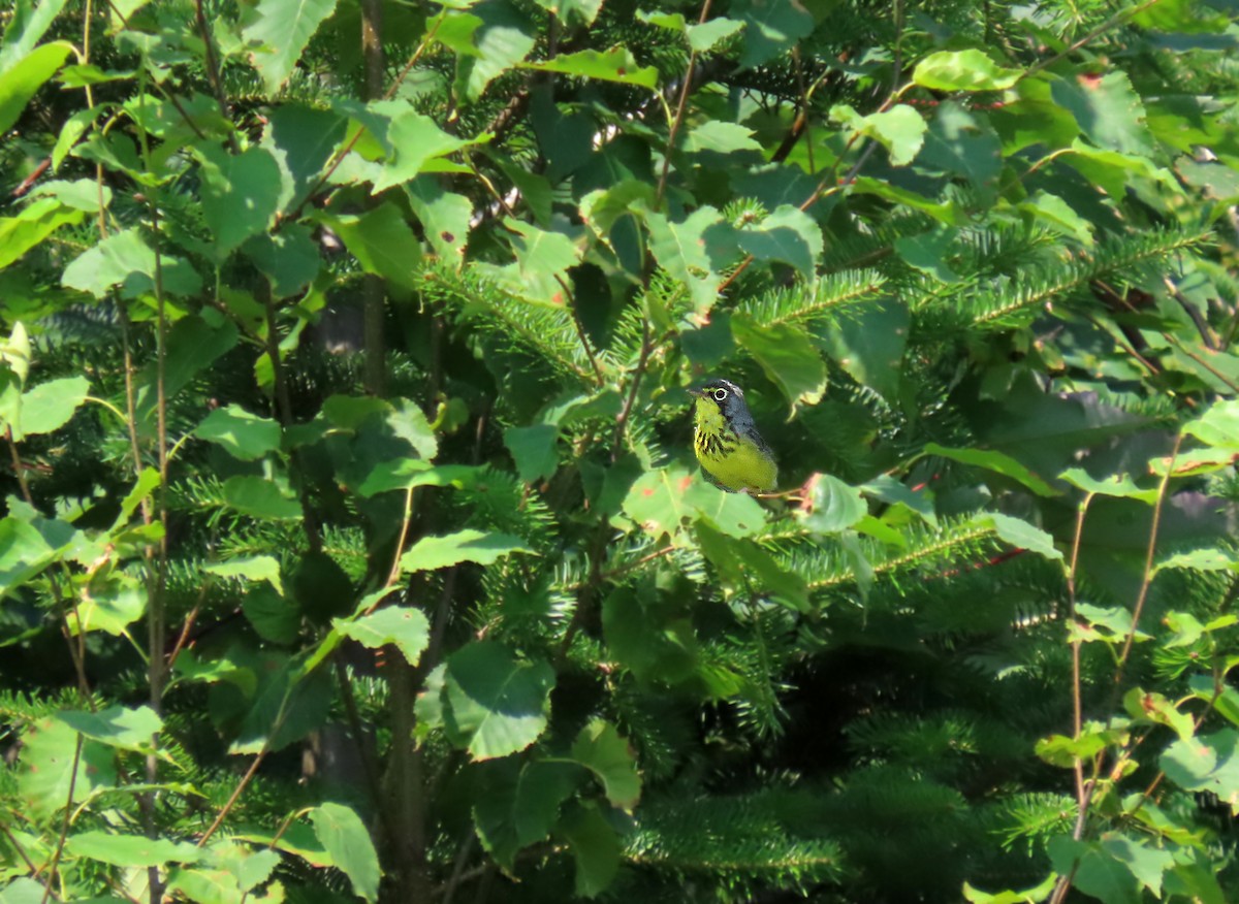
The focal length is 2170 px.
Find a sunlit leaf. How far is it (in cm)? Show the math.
Position in the image: (459, 550)
Edge pixels: (401, 557), (532, 550)
Span in pixels = sqrt((532 - 401)^2 + (557 - 550)^2) = 131 px
Real span: about 8.0 cm
Distance from the camera = focal length * real span / span in pixels = 2170 * 8.0 / 131 = 132.5 cm
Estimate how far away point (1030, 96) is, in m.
1.513
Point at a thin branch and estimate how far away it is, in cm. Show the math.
Position in the image: (1148, 565)
Edge pixels: (1111, 706), (1181, 433)
Span in pixels = sqrt((1181 - 1111)^2 + (706 - 433)^2) = 282 px
Real span: about 19.3 cm
Distance from the camera = focal length * real span / span in pixels = 2170 * 19.3 / 282 = 148.5 cm
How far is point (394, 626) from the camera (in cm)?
129.8
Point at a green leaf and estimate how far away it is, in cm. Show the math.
Position in the image: (689, 506)
Edge pixels: (625, 496), (764, 516)
Span in pixels = sqrt((764 - 625)^2 + (516 - 496)^2) = 140 px
Real span: about 8.5 cm
Distance from the camera = focal length * real span / span in pixels = 2170 * 8.5 / 140 = 131.8 cm
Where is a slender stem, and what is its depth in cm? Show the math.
Position in the image: (1077, 644)
Edge pixels: (1079, 807), (1084, 495)
Span in pixels = sqrt((1084 - 1079)^2 + (807 - 495)^2) = 312 px
Real span: about 21.6 cm
Distance from the camera = focal length * real span / span in pixels = 2170 * 21.6 / 312 = 150.2 cm
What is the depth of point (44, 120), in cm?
186.8
